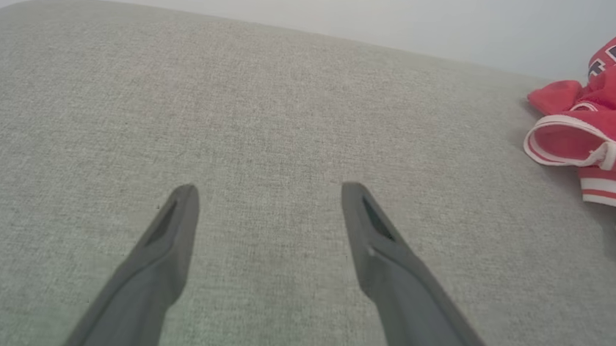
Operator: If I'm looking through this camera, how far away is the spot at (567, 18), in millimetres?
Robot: Close to 581mm.
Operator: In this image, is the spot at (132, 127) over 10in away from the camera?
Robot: No.
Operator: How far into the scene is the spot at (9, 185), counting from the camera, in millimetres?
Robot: 173mm, roughly.
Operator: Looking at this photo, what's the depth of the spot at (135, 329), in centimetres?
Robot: About 6.6cm from the camera.
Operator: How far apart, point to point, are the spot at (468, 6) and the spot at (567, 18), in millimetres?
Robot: Around 172mm, point to point.
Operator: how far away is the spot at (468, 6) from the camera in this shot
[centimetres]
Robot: Its depth is about 55.2cm.
